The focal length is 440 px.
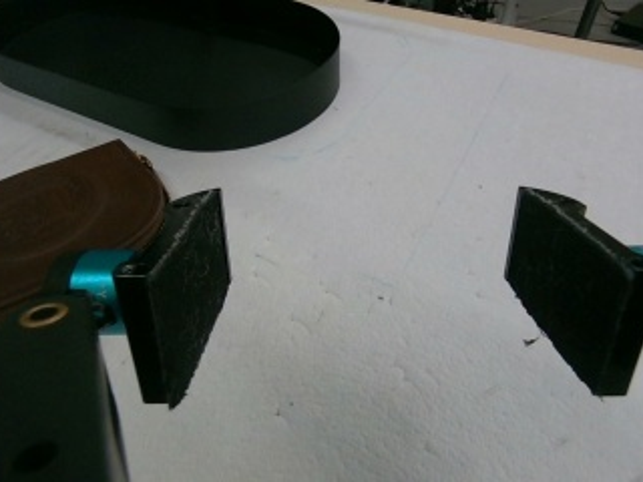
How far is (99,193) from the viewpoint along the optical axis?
202 mm

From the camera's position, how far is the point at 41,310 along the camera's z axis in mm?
73

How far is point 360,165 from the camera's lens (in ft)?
0.801

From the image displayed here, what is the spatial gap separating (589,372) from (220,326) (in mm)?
139

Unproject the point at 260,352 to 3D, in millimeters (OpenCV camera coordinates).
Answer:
(-24, 44, 173)

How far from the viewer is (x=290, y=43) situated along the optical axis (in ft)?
1.118

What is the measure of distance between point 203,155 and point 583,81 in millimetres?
257

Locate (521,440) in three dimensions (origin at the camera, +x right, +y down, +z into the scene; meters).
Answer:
(0.068, 0.068, 0.146)

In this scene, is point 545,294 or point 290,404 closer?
point 545,294

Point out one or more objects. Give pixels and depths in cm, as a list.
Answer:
- pouch (17, 242): 18.3 cm

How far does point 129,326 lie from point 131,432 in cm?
10.1

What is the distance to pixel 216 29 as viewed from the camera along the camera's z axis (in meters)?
0.366

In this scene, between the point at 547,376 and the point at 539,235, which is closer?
the point at 539,235

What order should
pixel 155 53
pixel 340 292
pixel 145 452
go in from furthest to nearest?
1. pixel 155 53
2. pixel 340 292
3. pixel 145 452

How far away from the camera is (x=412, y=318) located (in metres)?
0.179

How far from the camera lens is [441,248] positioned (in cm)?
20.2

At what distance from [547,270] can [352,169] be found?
0.533 ft

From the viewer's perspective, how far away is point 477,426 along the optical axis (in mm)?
150
